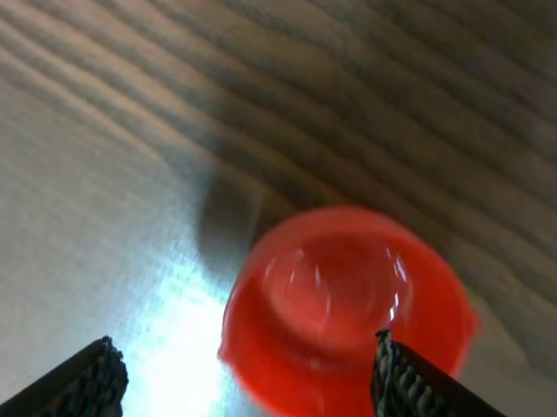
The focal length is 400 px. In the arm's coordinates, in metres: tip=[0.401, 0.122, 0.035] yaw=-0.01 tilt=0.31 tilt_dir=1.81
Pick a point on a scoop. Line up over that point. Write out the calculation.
Scoop: at (342, 277)
Where the gripper would land: (250, 328)
Error right in the image ≈ 0.028 m
Error up in the image ≈ 0.012 m
Image right, in the arm's axes = (cos(yaw), sin(yaw)) = (cos(-0.01), sin(-0.01)) = (1.000, -0.010)
Image up, in the arm's axes = (-sin(yaw), cos(yaw)) = (0.010, 1.000)
Move = error right × image right + error up × image up = 0.028 × (1.000, -0.010) + 0.012 × (0.010, 1.000) = (0.028, 0.012) m
New position = tip + move = (0.401, 0.122) + (0.028, 0.012) = (0.429, 0.134) m
Length of the move = √(0.028² + 0.012²) = 0.030 m
Lined up already (within 0.02 m)? 0.030 ≥ 0.02, so no
